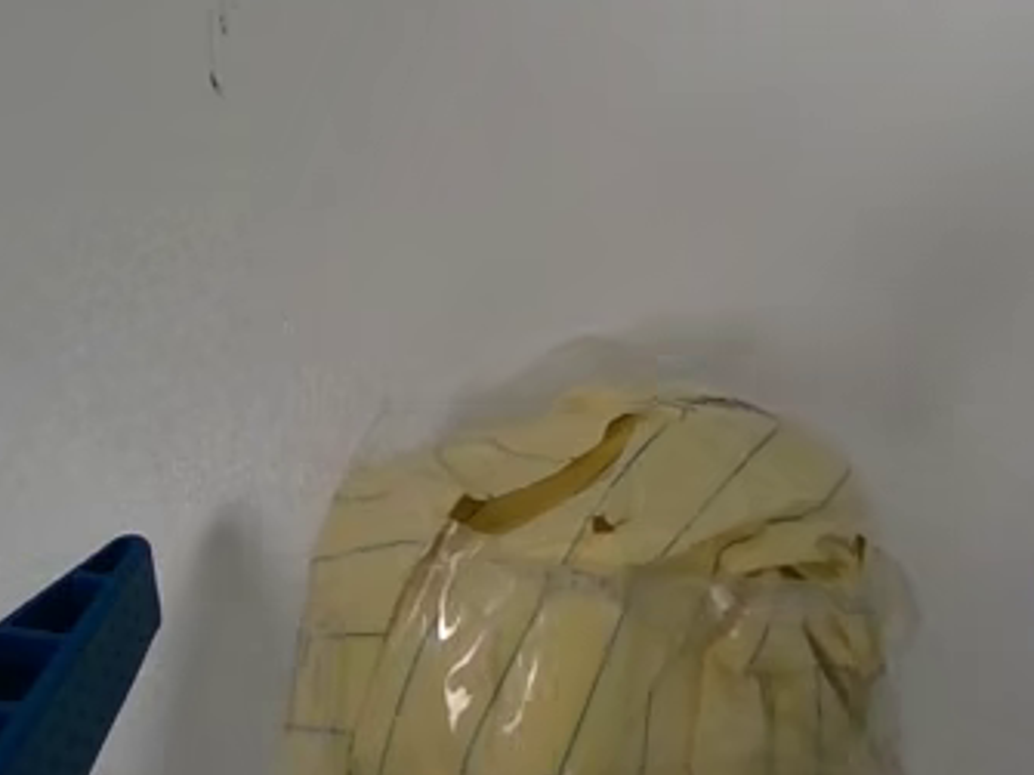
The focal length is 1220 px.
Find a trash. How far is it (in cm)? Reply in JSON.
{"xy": [594, 733], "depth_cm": 9.5}
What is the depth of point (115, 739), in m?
0.149
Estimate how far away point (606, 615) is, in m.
0.099
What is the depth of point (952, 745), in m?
0.154
